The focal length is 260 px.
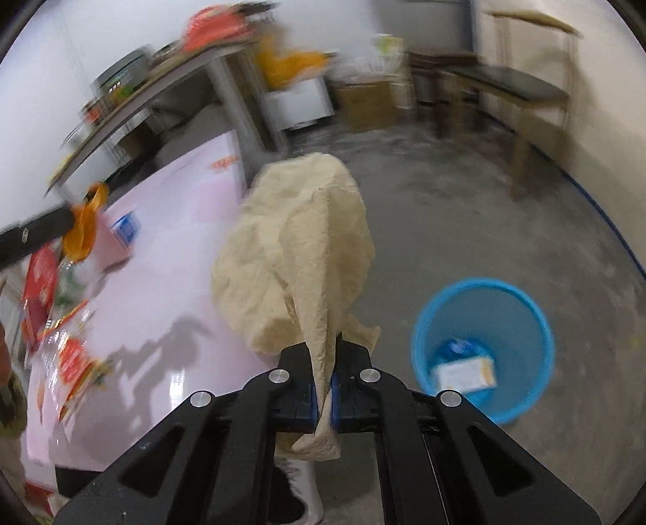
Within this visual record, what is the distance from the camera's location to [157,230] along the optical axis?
31.7 centimetres

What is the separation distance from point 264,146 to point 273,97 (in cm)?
33.9

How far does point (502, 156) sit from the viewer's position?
0.87 metres

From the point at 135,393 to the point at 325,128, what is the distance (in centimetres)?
159.8

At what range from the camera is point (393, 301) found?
65.1 centimetres

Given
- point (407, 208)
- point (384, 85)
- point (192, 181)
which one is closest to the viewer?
point (192, 181)

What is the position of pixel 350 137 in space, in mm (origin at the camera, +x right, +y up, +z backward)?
(150, 682, -1275)

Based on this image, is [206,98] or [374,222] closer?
[374,222]

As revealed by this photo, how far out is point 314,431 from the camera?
2.69 inches

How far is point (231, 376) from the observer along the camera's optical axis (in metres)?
0.16

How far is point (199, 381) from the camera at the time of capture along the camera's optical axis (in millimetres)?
159

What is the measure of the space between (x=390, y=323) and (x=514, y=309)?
31.7 cm

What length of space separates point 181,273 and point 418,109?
1452 mm

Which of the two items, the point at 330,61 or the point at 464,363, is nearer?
the point at 464,363

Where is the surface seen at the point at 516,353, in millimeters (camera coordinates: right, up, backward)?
(371, -173, -363)

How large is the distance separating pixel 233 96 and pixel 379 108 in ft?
2.67

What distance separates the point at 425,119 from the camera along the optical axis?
1.22 metres

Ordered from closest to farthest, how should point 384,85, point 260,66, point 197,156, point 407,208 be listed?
point 197,156, point 407,208, point 384,85, point 260,66

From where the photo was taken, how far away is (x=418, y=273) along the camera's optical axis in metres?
0.68

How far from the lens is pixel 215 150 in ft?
1.45

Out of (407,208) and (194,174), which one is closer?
(194,174)

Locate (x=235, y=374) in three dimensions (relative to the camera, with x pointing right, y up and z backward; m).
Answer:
(-0.060, -0.077, -0.156)

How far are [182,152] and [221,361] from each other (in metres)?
1.41
